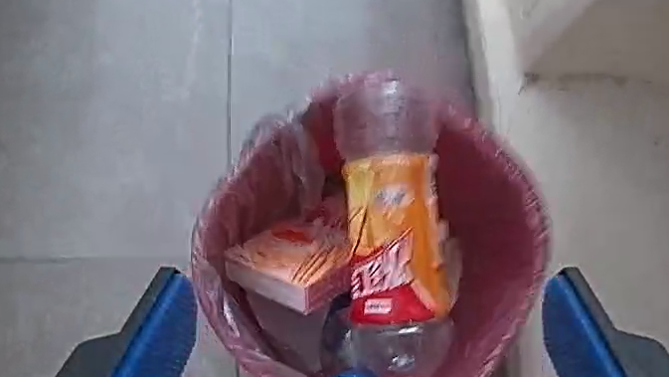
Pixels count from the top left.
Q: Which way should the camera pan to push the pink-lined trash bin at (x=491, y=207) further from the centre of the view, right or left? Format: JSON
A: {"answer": "left"}
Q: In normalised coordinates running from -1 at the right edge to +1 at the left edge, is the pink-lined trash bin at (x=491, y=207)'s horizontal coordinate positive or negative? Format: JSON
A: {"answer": "negative"}
